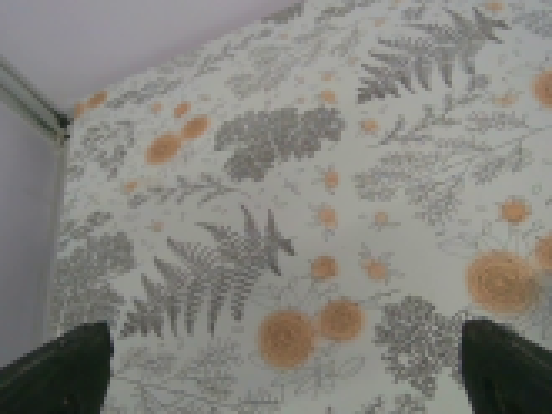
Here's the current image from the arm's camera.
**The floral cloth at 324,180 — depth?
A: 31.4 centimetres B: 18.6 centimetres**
A: 31.4 centimetres

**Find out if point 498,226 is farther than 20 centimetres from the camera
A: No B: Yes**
B: Yes

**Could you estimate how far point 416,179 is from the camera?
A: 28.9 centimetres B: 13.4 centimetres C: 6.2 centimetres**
A: 28.9 centimetres

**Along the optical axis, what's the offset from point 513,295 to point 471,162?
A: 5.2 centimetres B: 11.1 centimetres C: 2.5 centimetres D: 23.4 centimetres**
A: 5.2 centimetres

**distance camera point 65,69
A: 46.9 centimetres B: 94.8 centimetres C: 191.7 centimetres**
A: 46.9 centimetres

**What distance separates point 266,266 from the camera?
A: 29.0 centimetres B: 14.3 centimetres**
A: 29.0 centimetres

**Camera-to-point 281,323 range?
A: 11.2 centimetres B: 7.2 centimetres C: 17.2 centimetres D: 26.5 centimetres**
D: 26.5 centimetres

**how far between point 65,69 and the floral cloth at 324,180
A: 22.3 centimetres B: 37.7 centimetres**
B: 37.7 centimetres

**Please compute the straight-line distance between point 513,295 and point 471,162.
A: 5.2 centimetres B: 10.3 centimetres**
B: 10.3 centimetres

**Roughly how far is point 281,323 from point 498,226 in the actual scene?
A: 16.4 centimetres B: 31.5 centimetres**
A: 16.4 centimetres

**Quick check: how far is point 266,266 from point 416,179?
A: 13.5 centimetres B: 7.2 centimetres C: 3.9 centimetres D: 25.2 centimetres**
A: 13.5 centimetres

